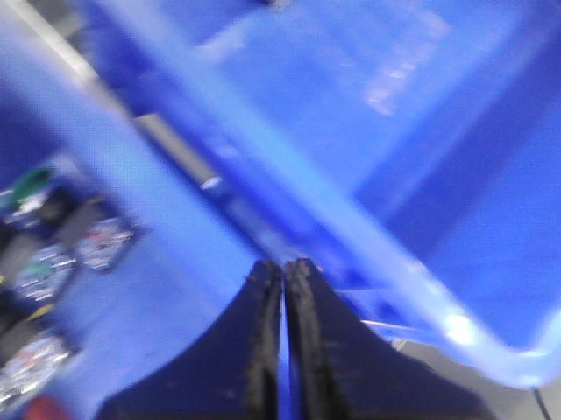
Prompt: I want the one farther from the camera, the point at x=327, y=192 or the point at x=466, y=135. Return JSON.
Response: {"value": "point at x=466, y=135"}

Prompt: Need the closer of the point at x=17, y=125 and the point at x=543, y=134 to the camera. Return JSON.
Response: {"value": "point at x=17, y=125"}

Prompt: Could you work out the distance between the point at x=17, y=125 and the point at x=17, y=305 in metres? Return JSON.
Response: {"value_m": 0.127}

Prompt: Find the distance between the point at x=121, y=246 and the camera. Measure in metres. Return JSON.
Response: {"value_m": 0.280}

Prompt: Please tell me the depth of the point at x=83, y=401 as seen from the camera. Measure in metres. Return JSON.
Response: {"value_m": 0.284}

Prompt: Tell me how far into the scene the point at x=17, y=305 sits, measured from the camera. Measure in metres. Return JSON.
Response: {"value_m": 0.262}

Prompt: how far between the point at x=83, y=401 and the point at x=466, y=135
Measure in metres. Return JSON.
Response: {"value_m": 0.381}

